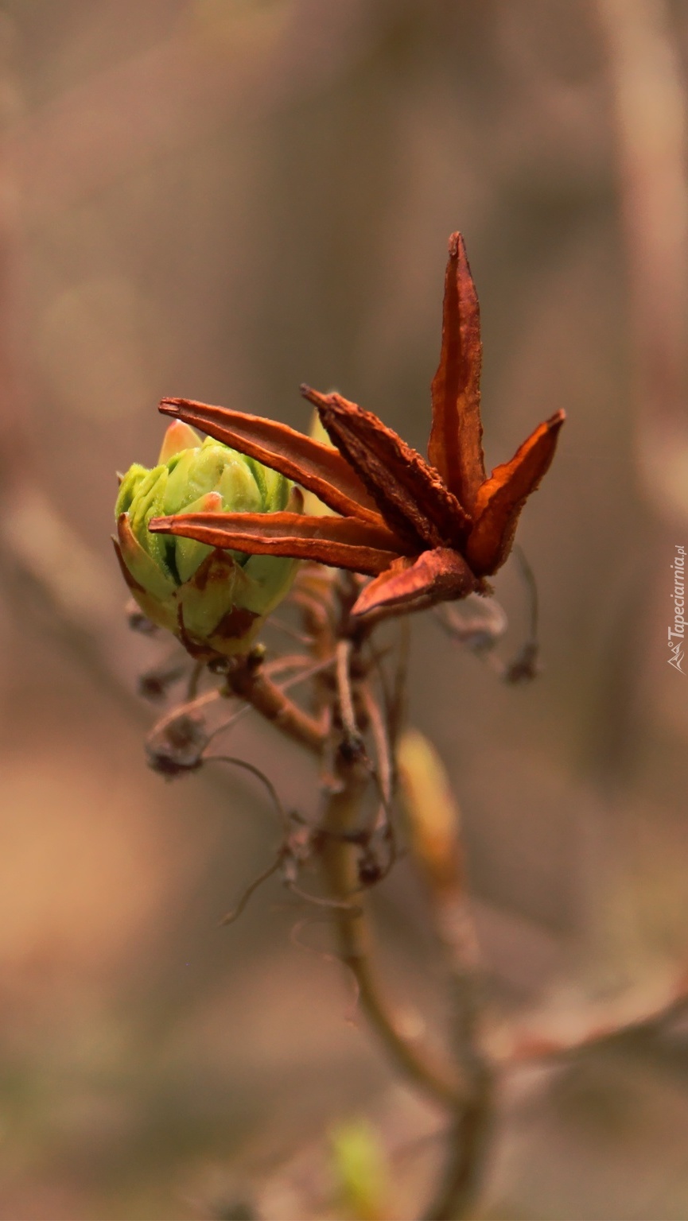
Q: What's the camera's distance to the star-shaped seed pod at (387,478) in cm?
A: 8.9 cm.
Q: Compare the depth of the surface at (339,816) and the green bud scale at (197,568). Which is farther?
A: The surface at (339,816).
Q: Work out how far the surface at (269,498) is from the camera's viewpoint. Use cm.
A: 9.4 cm.
Q: is the camera less than 12 cm away from the surface at (267,571)
Reply YES or NO.
A: YES.
Q: How far is the surface at (342,777) from where the picture was taken in cm?
A: 10.9 cm.
